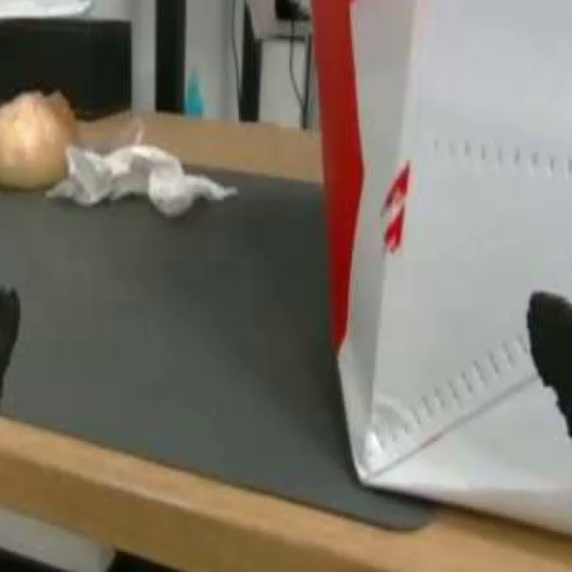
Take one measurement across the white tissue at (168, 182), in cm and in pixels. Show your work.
Physical size ≈ 14.7 cm
Opposite edges: (69, 169), (236, 191)
Size in the image = √((236 - 69)² + (191 - 169)²) = 168 px
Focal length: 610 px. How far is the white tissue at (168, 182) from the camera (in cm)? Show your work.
Depth = focal length × physical size / size in the image = 610 × 14.7 / 168 = 53.4 cm
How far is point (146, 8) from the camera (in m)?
1.200
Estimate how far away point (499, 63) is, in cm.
18.5
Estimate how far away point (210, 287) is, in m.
0.379
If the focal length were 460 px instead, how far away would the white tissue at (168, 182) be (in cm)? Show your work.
Depth = focal length × physical size / size in the image = 460 × 14.7 / 168 = 40.2 cm
